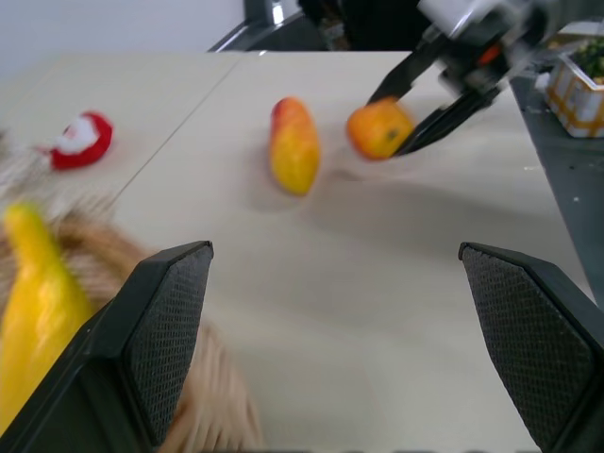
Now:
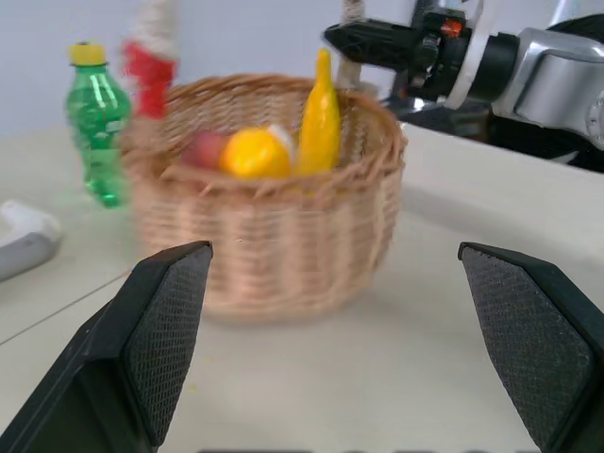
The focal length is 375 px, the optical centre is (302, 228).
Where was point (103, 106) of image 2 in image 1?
out of view
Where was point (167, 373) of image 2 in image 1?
on the gripper
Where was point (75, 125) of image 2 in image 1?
out of view
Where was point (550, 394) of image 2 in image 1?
on the gripper
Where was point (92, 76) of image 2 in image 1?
out of view
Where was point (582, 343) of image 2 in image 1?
on the gripper
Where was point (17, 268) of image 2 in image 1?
out of view
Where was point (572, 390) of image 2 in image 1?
on the gripper
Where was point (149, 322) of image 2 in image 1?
on the gripper
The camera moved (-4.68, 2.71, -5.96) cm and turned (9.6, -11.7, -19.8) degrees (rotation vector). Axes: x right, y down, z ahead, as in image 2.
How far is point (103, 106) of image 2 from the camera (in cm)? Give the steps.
Same point in image 1: out of view, so can't triangulate
Depth ~ 34.1 cm
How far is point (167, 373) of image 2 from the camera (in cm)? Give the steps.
Same point in image 1: it moves with the camera, so can't triangulate
Depth ~ 7.2 cm
